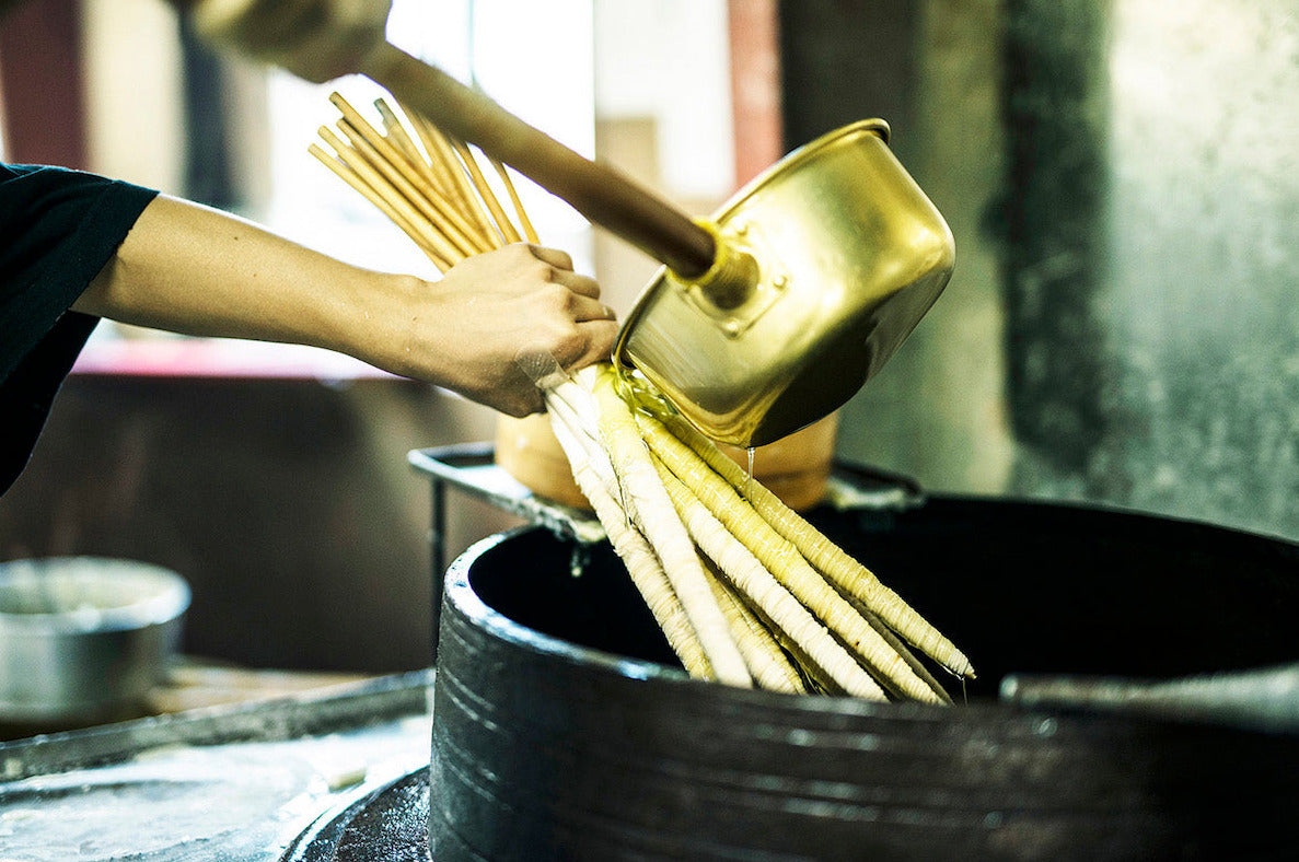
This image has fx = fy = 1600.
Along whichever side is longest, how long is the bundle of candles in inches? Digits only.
16.2

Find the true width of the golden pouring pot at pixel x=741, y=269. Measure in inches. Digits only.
5.8

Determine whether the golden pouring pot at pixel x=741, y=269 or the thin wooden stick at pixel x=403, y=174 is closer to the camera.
golden pouring pot

